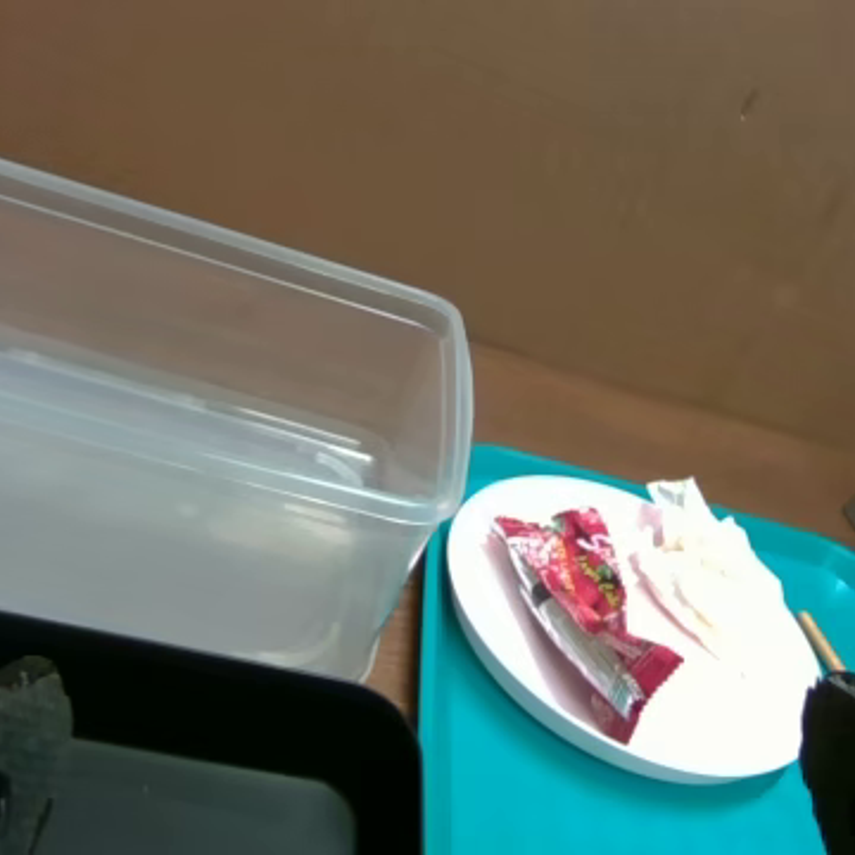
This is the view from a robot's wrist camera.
Question: tcp to the teal tray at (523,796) along the approach axis, how far
No need to be exact. Reply in plain English.
Answer: Along the gripper's pointing direction, the teal tray lies ahead of the fingertips by 12cm.

Question: Which way is the teal tray, left or right of the gripper jaws? Reply in plain English.
Answer: Relative to the gripper, the teal tray is on the right.

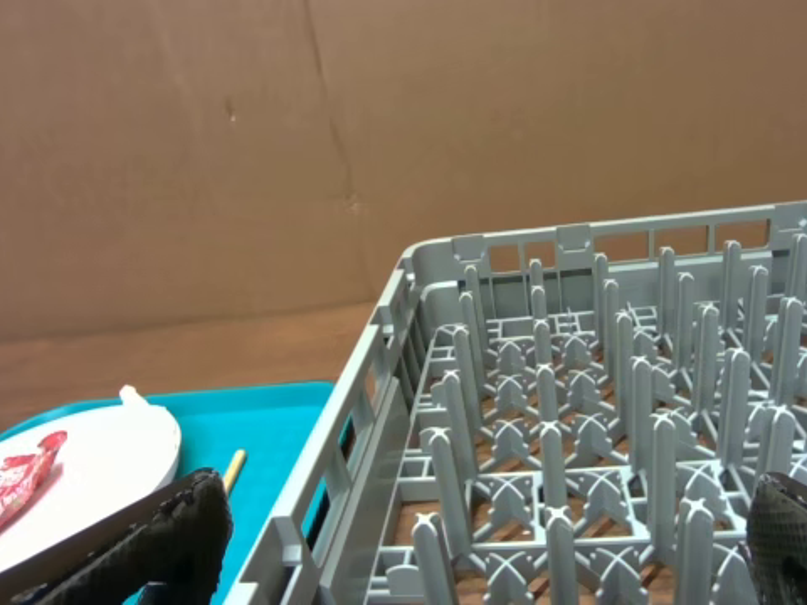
Question: tcp to the teal tray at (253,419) along the approach axis, how far
No need to be exact. Reply in plain English.
Answer: Along the gripper's pointing direction, the teal tray lies ahead of the fingertips by 29cm.

Question: Which way is the teal tray, left or right of the gripper jaws? Reply in plain English.
Answer: Relative to the gripper, the teal tray is on the left.

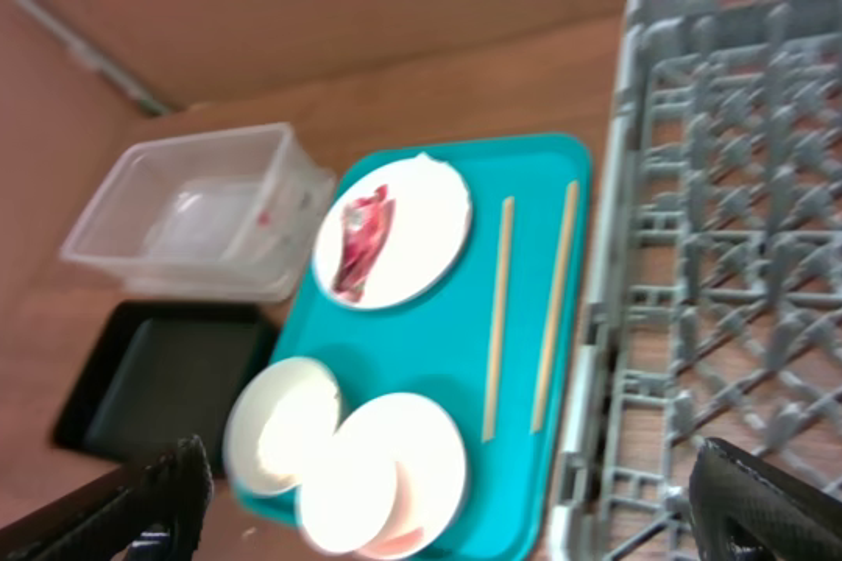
Question: tcp to the teal tray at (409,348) along the approach axis, how far
No need to be exact. Reply in plain English.
Answer: Along the gripper's pointing direction, the teal tray lies ahead of the fingertips by 34cm.

Question: Which way is the teal tray, left or right of the gripper jaws? Reply in plain English.
Answer: Relative to the gripper, the teal tray is on the left.

